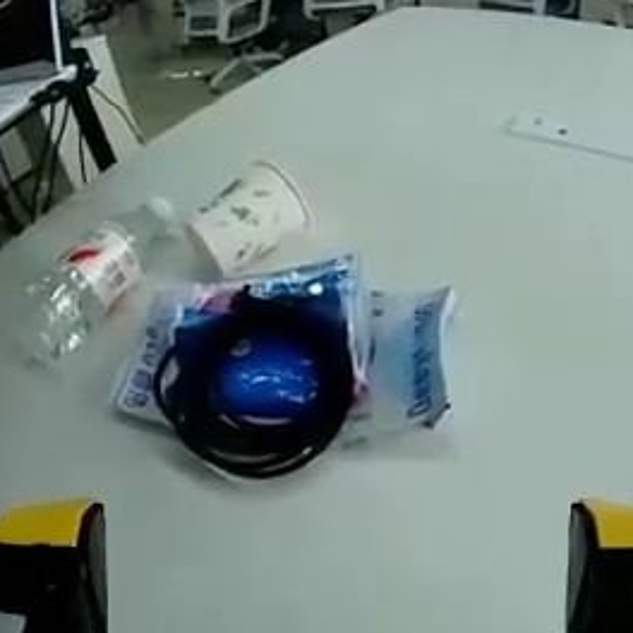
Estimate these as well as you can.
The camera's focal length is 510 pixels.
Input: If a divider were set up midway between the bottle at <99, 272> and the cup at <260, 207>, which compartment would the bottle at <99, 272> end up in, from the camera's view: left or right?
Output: left
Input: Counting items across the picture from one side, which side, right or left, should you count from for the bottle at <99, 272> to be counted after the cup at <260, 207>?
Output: right
